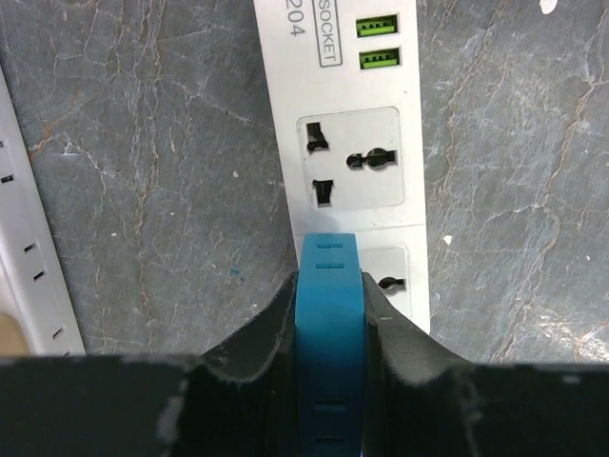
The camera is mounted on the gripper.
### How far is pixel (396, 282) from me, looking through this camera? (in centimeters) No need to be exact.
Close to 16 centimeters.

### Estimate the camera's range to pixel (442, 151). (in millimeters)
Its depth is about 166 millimeters.

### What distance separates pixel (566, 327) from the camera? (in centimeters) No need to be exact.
Roughly 19 centimeters from the viewpoint.

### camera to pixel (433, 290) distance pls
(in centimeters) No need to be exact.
Roughly 19 centimeters from the viewpoint.

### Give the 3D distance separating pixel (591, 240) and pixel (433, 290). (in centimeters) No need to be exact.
About 7 centimeters apart.

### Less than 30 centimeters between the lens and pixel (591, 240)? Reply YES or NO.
YES

